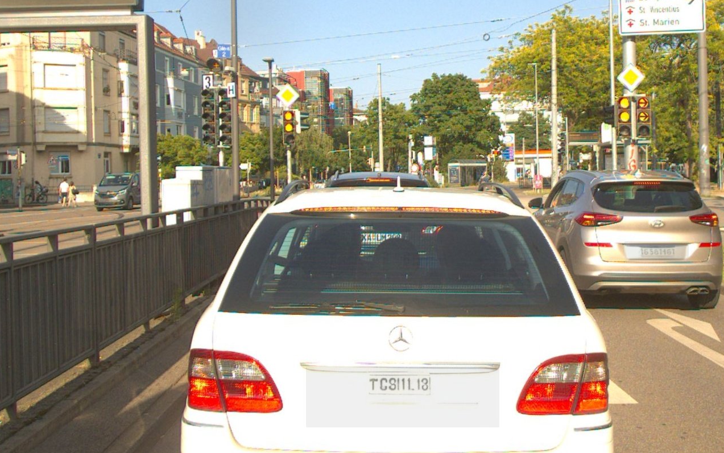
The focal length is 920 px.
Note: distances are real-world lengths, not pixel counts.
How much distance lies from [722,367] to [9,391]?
218 inches

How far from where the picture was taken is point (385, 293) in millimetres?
3545

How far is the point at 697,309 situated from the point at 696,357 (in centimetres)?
307

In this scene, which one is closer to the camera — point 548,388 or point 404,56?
point 548,388

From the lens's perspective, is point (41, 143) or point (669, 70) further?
point (41, 143)

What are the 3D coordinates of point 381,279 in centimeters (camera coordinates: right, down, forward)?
(7, 18, 336)

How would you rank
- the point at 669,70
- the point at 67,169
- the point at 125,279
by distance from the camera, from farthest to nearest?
the point at 67,169 → the point at 669,70 → the point at 125,279

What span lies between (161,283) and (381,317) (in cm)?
546

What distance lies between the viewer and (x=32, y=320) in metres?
5.33

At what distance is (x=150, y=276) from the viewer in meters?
7.94

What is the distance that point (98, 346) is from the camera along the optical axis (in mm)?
6432

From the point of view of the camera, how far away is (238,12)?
44.8 feet

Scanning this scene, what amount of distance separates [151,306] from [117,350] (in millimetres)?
765

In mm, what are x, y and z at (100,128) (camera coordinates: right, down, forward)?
(-21891, -7820, 77633)

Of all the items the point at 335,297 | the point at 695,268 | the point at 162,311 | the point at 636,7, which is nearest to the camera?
the point at 335,297

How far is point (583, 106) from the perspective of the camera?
7184 cm

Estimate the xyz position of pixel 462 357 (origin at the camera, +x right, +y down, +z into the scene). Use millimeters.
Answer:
(361, 446, 3308)

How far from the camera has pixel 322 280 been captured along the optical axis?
3.63 meters

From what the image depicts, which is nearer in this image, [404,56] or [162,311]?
[162,311]

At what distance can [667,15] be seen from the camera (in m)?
18.5

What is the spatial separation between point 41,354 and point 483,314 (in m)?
3.14

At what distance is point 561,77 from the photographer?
221 feet

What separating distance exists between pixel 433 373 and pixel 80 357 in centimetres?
355
